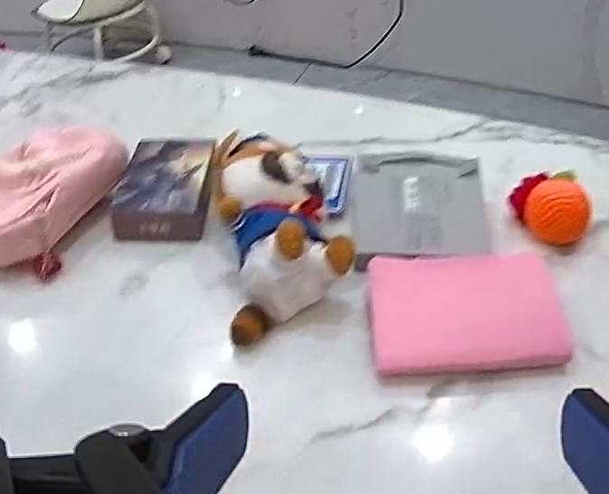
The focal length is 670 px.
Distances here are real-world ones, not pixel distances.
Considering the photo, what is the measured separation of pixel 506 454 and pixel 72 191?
0.291 m

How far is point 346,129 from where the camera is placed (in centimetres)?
53.3

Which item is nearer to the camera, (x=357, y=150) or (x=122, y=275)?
(x=122, y=275)

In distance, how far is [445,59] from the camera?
1.511 metres

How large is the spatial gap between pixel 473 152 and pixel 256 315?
243 millimetres

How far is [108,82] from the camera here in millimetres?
610

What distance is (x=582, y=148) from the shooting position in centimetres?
51.5

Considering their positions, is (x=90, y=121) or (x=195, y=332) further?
(x=90, y=121)

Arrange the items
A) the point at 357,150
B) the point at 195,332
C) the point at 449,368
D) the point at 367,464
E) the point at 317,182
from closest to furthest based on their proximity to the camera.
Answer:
1. the point at 367,464
2. the point at 449,368
3. the point at 195,332
4. the point at 317,182
5. the point at 357,150

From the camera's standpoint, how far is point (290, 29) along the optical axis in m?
1.586

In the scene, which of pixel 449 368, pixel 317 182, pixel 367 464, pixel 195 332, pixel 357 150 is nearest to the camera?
pixel 367 464

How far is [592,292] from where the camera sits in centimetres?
38.2

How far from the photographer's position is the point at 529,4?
1.375 metres

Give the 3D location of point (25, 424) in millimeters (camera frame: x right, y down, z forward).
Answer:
(-142, 87, 312)

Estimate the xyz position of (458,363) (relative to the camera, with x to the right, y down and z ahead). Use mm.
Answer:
(75, 58, 326)

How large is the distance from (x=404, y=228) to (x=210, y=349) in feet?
0.441

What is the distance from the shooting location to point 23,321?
0.369 m

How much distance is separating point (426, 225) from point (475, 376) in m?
0.104

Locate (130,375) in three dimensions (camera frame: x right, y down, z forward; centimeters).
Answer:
(-9.1, 6.5, 33.8)

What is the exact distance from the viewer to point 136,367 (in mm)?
344

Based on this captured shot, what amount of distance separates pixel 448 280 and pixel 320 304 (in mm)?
73

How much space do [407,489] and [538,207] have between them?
206 millimetres

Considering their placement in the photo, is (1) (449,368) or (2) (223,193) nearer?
(1) (449,368)
